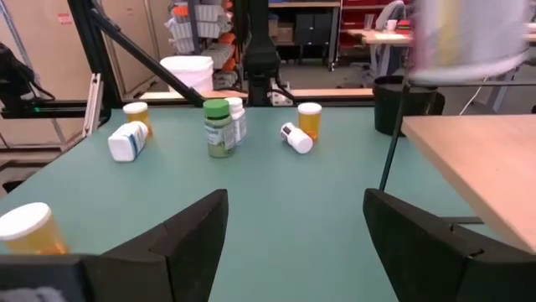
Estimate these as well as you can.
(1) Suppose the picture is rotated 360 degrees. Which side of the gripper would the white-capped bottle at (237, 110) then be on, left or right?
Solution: Left
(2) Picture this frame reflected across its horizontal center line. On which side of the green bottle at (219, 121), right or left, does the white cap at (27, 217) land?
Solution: Left
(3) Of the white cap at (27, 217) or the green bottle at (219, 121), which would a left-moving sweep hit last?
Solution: The white cap
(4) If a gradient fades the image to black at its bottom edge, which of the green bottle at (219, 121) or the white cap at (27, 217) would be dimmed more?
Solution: The white cap
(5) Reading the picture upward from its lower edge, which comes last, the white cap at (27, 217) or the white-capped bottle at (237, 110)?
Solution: The white-capped bottle
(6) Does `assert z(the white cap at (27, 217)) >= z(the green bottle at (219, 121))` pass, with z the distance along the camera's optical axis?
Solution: No
